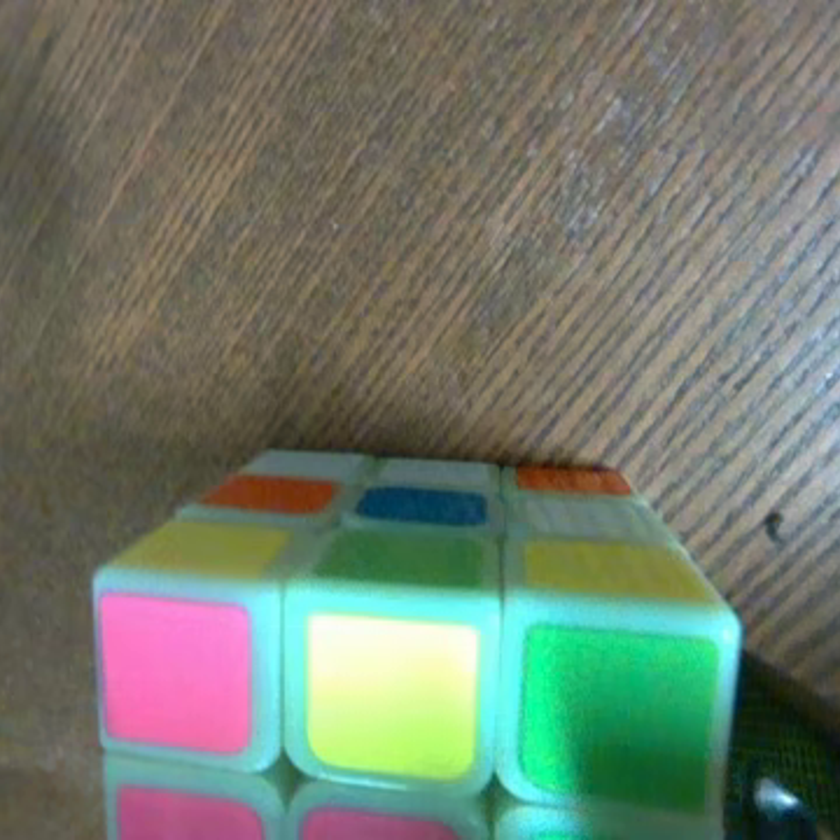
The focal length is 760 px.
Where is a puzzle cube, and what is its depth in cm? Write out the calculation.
Location: (187, 593)
Edges: (96, 635), (280, 650)
Size in pixels = √((280 - 96)² + (650 - 635)²) = 185 px
Physical size ≈ 1.8 cm
Distance from the camera = focal length × physical size / size in pixels = 760 × 1.8 / 185 = 7.4 cm
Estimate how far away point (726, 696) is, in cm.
6.1
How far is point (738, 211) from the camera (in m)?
0.10
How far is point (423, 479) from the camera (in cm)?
10.5
